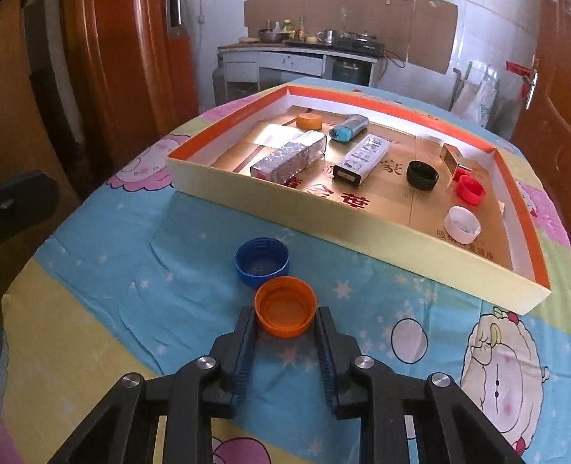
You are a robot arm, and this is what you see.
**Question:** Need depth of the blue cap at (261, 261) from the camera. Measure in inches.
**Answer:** 5.7 inches

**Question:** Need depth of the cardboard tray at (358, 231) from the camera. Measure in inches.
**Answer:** 5.5 inches

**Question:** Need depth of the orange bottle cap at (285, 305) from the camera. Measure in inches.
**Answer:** 4.8 inches

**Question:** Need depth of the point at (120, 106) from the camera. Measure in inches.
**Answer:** 8.5 inches

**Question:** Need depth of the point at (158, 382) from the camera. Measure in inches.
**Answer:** 2.6 inches

